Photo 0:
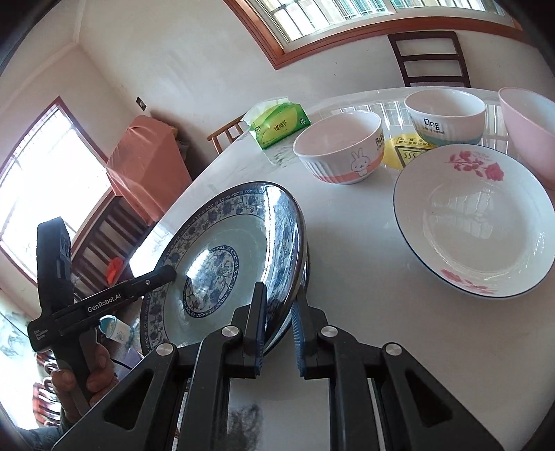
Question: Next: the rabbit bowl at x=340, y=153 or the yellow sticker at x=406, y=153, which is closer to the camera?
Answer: The rabbit bowl

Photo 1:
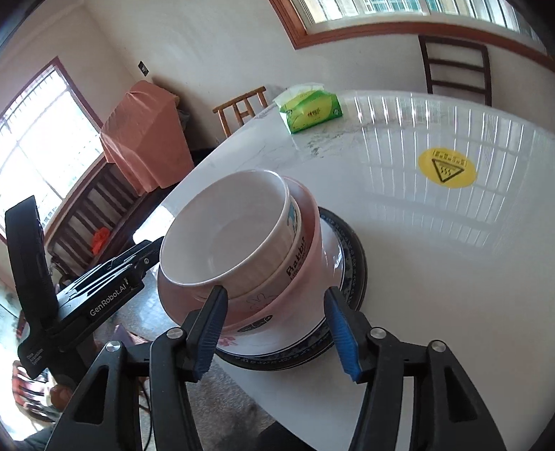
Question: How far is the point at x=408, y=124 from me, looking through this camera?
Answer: 0.350m

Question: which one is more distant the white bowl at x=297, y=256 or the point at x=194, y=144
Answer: The point at x=194, y=144

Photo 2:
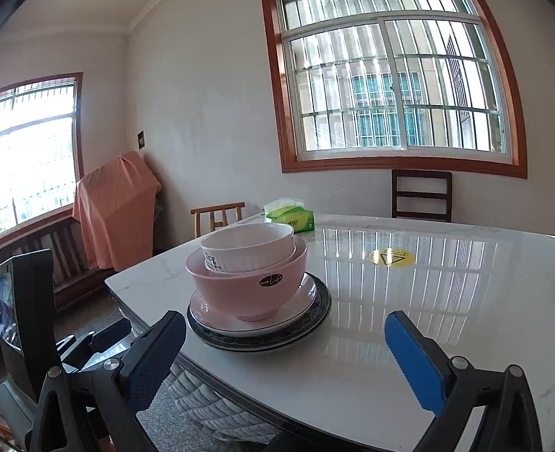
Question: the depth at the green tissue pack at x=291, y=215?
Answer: 0.687m

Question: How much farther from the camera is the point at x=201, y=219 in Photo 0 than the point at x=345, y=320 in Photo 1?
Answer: 0.159m

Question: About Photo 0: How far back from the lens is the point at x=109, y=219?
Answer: 2.152m

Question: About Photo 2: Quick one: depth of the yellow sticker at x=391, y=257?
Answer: 0.453m

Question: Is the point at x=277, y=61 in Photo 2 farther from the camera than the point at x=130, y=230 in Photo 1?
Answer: No

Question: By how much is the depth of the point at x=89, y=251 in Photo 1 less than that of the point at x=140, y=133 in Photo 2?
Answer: 0.402m

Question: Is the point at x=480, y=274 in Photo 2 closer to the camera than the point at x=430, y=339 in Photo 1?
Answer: No

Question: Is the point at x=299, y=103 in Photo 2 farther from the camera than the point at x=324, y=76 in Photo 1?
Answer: Yes

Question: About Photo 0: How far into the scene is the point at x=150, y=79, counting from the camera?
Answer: 1.464m

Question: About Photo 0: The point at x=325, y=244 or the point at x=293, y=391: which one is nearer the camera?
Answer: The point at x=293, y=391

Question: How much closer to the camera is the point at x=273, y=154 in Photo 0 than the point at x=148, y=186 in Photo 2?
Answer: 1.695m

